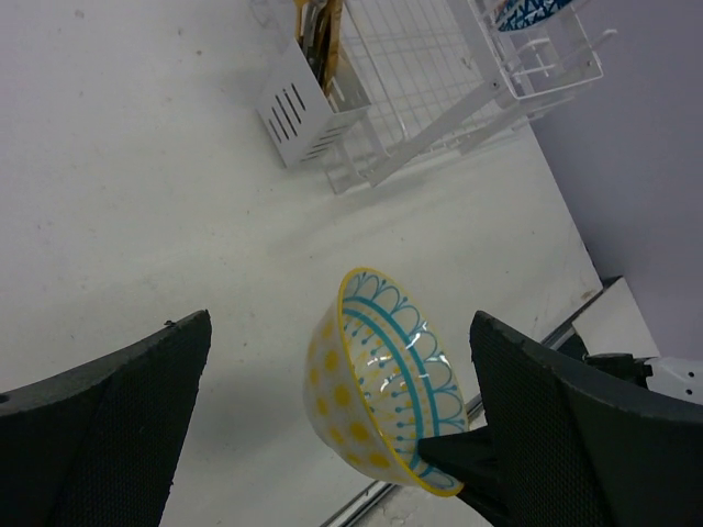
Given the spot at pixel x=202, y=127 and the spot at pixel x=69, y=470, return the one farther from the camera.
The spot at pixel x=202, y=127 is further.

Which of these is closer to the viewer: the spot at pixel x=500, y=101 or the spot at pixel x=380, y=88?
The spot at pixel x=500, y=101 is the nearer one.

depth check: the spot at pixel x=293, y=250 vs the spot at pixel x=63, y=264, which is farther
The spot at pixel x=293, y=250, it's more distant.

